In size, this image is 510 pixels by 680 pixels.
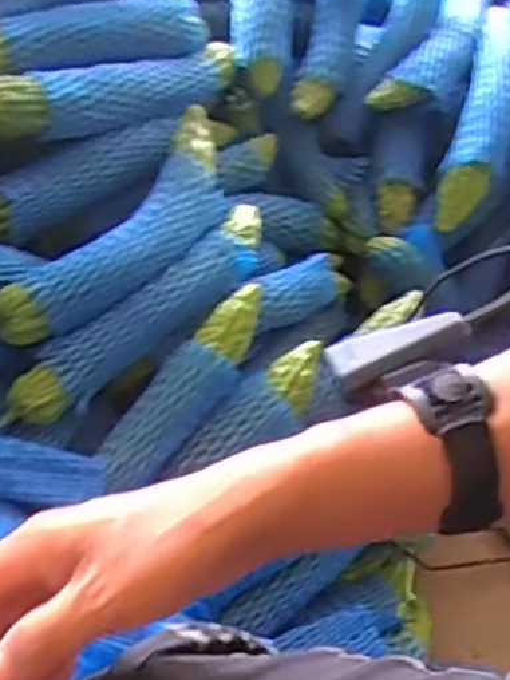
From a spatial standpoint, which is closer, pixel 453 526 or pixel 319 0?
pixel 453 526

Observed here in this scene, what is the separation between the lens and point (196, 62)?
2.880 feet

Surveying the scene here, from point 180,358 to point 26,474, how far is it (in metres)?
0.179

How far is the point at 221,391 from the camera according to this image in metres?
0.796

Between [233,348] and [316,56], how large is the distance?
0.360 meters

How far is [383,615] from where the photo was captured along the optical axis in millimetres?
820

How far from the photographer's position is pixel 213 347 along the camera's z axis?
0.787m

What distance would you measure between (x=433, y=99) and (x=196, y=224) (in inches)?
12.23

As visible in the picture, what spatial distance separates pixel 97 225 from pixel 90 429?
19.8cm

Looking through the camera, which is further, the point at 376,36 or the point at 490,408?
the point at 376,36

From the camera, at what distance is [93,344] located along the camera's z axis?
0.749 metres

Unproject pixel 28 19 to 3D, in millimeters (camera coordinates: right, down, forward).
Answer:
(-203, -283, 777)

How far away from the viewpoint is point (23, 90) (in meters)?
0.743

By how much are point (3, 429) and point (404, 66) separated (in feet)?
1.825

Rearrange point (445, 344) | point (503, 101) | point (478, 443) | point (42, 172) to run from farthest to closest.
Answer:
point (503, 101) → point (42, 172) → point (445, 344) → point (478, 443)

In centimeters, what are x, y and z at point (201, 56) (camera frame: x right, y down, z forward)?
(-5.6, -28.1, 88.3)

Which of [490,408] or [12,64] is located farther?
[12,64]

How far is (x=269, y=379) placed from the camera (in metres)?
0.807

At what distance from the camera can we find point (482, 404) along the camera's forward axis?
1.333 ft

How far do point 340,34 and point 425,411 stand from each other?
653 mm

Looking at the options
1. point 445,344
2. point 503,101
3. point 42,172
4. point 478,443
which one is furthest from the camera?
point 503,101

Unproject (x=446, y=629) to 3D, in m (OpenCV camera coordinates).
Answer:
(0.203, 0.308, 0.885)

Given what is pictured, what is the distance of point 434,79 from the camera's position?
3.075 ft
